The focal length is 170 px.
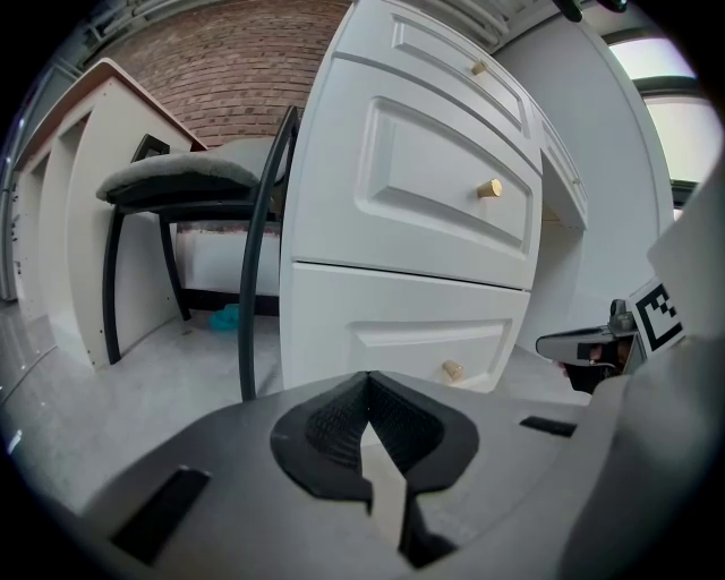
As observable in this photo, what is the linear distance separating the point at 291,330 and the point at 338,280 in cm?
6.0

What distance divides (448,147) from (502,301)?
218 millimetres

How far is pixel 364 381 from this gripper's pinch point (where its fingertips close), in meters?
0.015

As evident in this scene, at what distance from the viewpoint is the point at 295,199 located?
122 mm

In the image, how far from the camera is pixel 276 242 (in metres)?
0.664

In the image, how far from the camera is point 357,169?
126 mm

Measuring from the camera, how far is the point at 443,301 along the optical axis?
17.8 cm

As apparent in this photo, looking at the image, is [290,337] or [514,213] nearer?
[290,337]

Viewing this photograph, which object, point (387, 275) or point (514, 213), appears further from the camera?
point (514, 213)

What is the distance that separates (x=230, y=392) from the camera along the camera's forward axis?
282mm

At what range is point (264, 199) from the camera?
0.246m

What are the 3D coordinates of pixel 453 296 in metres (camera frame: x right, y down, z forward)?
(0.101, 0.008, 0.181)

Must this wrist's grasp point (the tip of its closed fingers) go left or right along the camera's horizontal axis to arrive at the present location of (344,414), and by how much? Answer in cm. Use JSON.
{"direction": "left", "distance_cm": 1.8}

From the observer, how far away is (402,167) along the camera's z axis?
135 millimetres

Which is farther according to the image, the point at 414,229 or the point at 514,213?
the point at 514,213

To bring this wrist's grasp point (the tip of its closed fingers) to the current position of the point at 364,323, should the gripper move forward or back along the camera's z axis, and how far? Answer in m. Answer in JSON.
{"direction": "forward", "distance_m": 0.049}

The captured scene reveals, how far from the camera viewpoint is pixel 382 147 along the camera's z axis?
0.416 ft

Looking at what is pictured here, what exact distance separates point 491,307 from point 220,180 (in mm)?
451

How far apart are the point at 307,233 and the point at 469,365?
11.00 inches

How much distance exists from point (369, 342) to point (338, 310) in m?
0.048

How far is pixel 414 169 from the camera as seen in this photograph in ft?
0.454

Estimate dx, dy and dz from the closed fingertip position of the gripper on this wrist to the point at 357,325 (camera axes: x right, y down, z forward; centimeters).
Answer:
(-1.4, -1.9, 4.8)

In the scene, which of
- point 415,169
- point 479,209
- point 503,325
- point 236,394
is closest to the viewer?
point 415,169

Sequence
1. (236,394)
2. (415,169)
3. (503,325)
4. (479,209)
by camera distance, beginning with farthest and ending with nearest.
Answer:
(236,394)
(503,325)
(479,209)
(415,169)

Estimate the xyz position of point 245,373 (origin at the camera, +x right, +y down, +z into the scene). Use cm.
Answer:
(-20.2, 14.3, 24.0)

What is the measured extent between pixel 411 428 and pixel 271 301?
748 millimetres

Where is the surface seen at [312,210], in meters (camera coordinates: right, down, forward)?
(-0.041, -0.062, 0.124)
